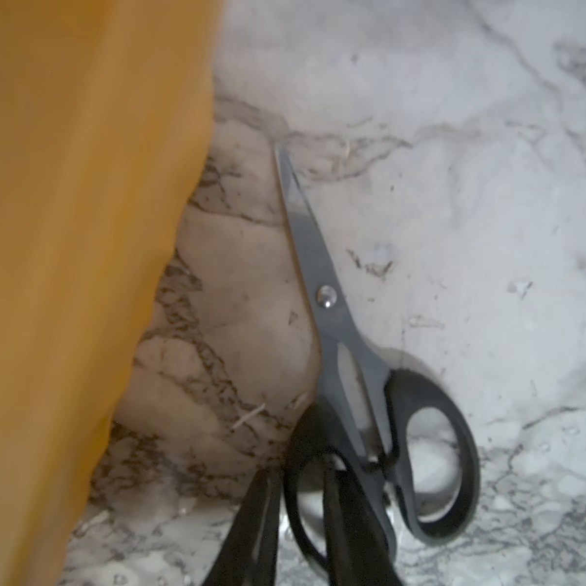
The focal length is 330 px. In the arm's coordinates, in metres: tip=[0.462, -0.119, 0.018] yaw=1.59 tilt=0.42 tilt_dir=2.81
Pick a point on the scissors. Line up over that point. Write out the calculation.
Scissors: at (401, 391)
Spot straight below the gripper: (300, 484)
Gap right in the image ≈ 0.030 m
Gap up in the image ≈ 0.024 m
Image right, in the arm's axes = (cos(yaw), sin(yaw)) = (cos(1.59), sin(1.59)) = (-0.019, 1.000)
Image up, in the arm's axes = (-sin(yaw), cos(yaw)) = (-1.000, -0.019)
Move = gap right · image right + gap up · image up = 0.030 · (-0.019, 1.000) + 0.024 · (-1.000, -0.019) = (-0.025, 0.030) m
New position = tip + move = (0.462, -0.119) + (-0.025, 0.030) = (0.437, -0.089) m
Length of the move = √((-0.025)² + 0.030²) = 0.039 m
Already lined up (within 0.02 m)? 0.039 ≥ 0.02, so no
